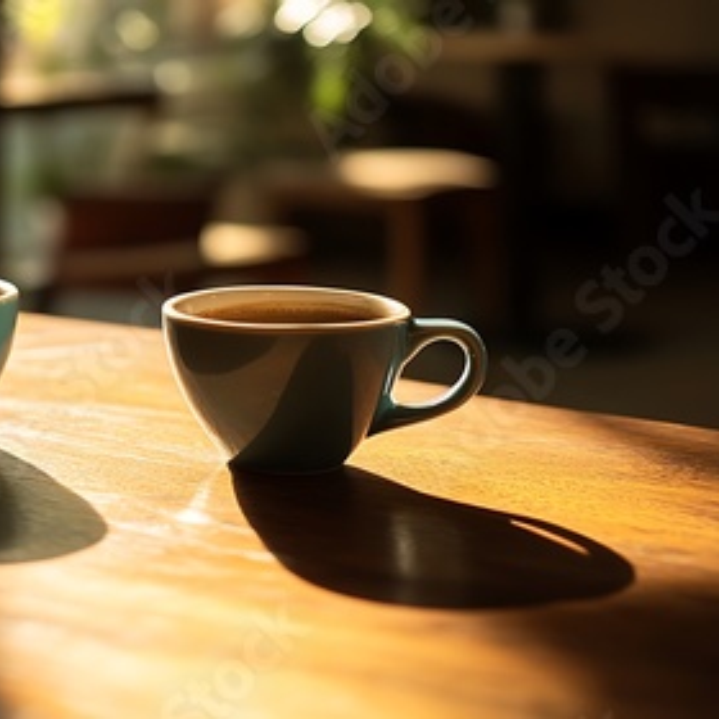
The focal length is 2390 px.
The true width of the teal ceramic cup at (304, 371) is 0.07 m.
The real-world length of the teal ceramic cup at (304, 371) comes to approximately 0.13 m.
From the lens, the blurred wooden stool at (401, 209) is about 3.16 m away.
Measured in 3D, the distance from the teal ceramic cup at (304, 371) to the blurred wooden stool at (401, 209) is 2.24 m.
Relative to the camera, the teal ceramic cup at (304, 371) sits at a depth of 0.96 m.
